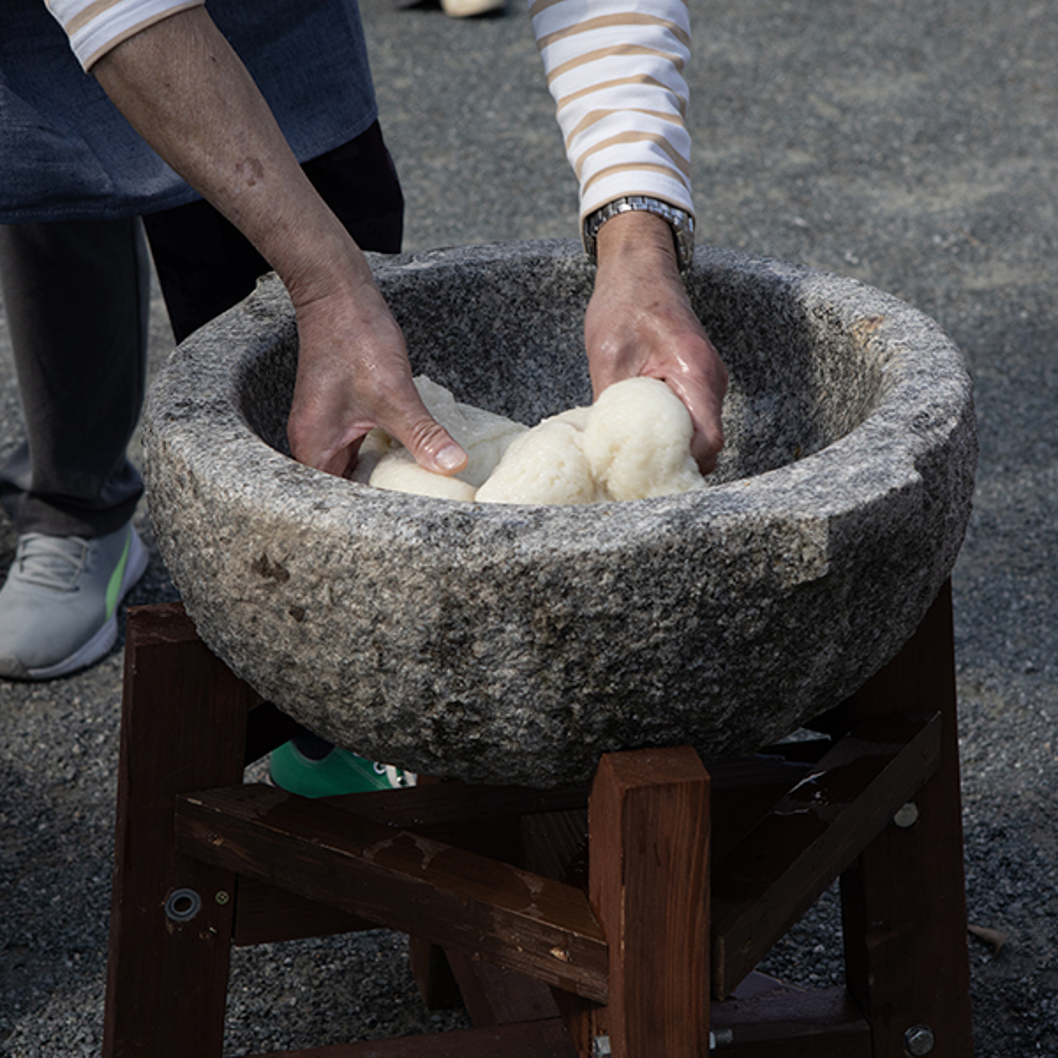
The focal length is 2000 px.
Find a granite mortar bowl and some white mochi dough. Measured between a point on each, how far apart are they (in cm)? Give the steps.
Granite mortar bowl: pixel (568, 581), depth ≈ 110.5 cm
White mochi dough: pixel (551, 450), depth ≈ 128.1 cm
Offset in the image plane ≈ 7.9 cm
Depth offset = 128.1 - 110.5 = 17.6 cm
Straight-line distance = √(offset in the image plane² + depth offset²) = √(7.9² + 17.6²) = 19.3 cm
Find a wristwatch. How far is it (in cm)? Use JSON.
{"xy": [649, 207], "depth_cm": 142.0}
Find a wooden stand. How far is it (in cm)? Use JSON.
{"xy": [549, 877], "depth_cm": 133.7}
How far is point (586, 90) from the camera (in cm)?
145.7
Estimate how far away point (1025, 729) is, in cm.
196.4
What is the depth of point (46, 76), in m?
1.600
